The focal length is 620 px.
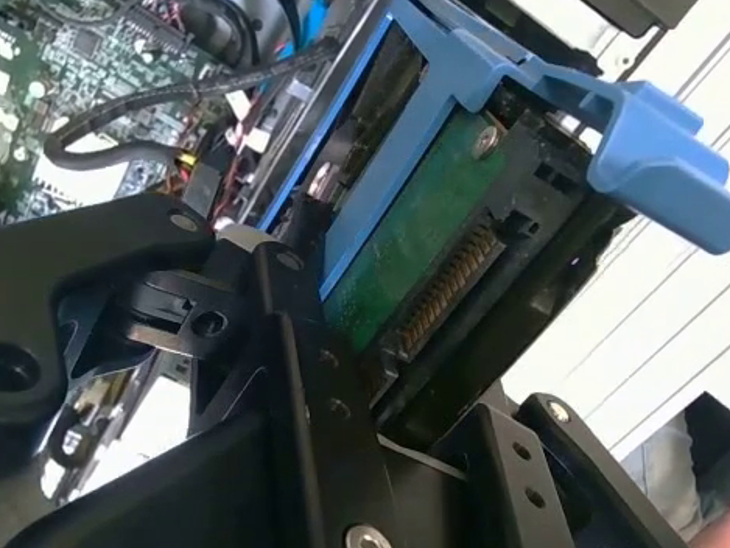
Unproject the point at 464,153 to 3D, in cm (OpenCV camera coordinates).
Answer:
(1.7, -2.1, 10.8)

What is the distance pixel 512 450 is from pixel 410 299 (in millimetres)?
29

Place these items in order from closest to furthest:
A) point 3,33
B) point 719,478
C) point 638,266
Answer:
point 3,33
point 638,266
point 719,478

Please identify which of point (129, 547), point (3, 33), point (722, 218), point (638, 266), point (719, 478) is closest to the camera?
point (129, 547)

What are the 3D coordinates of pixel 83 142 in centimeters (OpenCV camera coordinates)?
(-15.9, -7.4, 33.8)

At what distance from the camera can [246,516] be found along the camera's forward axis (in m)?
0.070

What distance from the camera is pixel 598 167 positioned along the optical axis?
0.082 meters

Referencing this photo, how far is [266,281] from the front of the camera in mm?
106

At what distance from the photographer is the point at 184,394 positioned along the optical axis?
0.248 metres

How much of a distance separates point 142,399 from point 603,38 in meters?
0.214

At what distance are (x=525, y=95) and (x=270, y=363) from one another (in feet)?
0.202

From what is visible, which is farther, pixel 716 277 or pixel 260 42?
pixel 716 277

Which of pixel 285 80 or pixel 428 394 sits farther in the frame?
pixel 285 80

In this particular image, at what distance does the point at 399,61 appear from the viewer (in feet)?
0.509

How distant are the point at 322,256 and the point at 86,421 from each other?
332 millimetres

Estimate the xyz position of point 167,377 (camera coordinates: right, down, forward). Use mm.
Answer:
(-80, 42, 244)

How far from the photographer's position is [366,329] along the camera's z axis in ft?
0.369

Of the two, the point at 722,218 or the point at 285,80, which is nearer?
the point at 722,218

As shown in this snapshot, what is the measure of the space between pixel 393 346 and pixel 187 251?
3.9 centimetres

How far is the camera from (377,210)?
125 millimetres

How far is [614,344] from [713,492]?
1.932ft

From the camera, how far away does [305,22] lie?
239mm

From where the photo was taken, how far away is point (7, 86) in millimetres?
326
